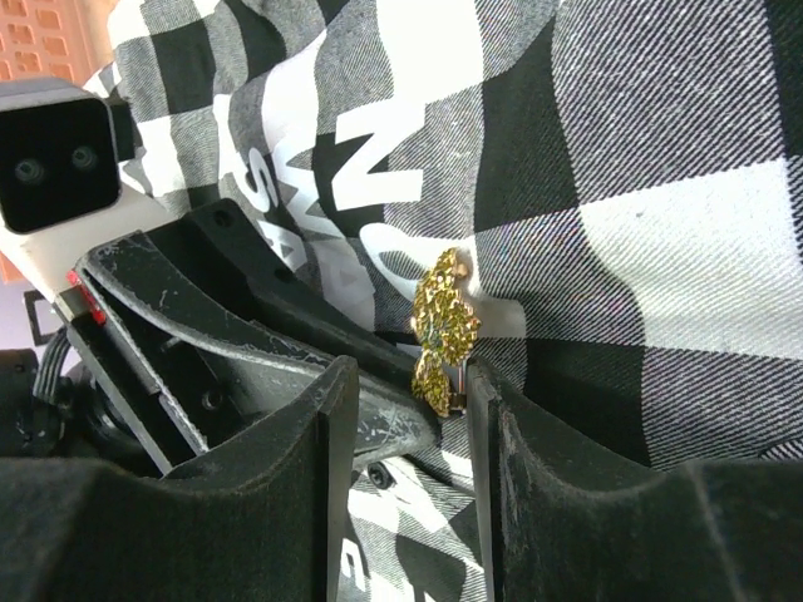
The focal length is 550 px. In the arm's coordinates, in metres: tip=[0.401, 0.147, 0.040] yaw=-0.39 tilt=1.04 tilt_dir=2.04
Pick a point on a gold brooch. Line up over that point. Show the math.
Gold brooch: at (444, 325)
Going straight down, the gripper lands at: (468, 348)
Gap right in the picture ≈ 0.002 m
Gap up in the picture ≈ 0.009 m
Picture right, in the arm's axes = (cos(yaw), sin(yaw)) = (cos(-0.39), sin(-0.39)) = (0.925, -0.380)
Picture up, in the arm's axes = (-sin(yaw), cos(yaw)) = (0.380, 0.925)
Move = gap right × picture right + gap up × picture up = 0.002 × (0.925, -0.380) + 0.009 × (0.380, 0.925) = (0.005, 0.008) m
New position = tip + move = (0.401, 0.147) + (0.005, 0.008) = (0.406, 0.155) m
Length of the move = √(0.005² + 0.008²) = 0.009 m
Lined up to begin with (within 0.02 m)? 0.009 < 0.02, so yes
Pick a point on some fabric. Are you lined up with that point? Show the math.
Fabric: at (666, 156)
Going straight down, the gripper lands at: (468, 348)
Gap right in the picture ≈ 0.054 m
Gap up in the picture ≈ 0.056 m
Picture right, in the arm's axes = (cos(yaw), sin(yaw)) = (cos(-0.39), sin(-0.39)) = (0.925, -0.380)
Picture up, in the arm's axes = (-sin(yaw), cos(yaw)) = (0.380, 0.925)
Move = gap right × picture right + gap up × picture up = 0.054 × (0.925, -0.380) + 0.056 × (0.380, 0.925) = (0.071, 0.031) m
New position = tip + move = (0.401, 0.147) + (0.071, 0.031) = (0.472, 0.178) m
Length of the move = √(0.071² + 0.031²) = 0.077 m
Lined up (within 0.02 m)? 0.077 ≥ 0.02, so no
